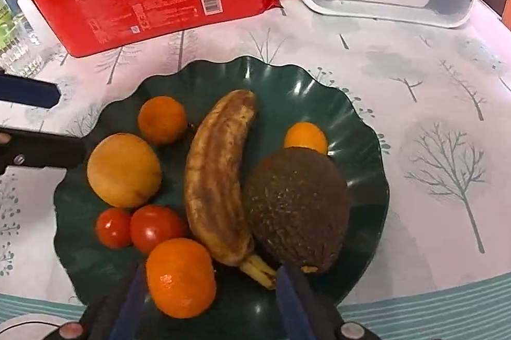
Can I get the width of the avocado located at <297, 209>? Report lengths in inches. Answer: 2.4
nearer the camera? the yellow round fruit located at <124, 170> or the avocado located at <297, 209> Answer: avocado
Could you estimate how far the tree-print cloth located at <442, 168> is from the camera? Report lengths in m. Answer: 0.202
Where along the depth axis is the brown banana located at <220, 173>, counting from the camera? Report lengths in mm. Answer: 192
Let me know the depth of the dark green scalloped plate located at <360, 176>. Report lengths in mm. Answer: 193
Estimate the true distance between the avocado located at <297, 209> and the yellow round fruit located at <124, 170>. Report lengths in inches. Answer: 4.5
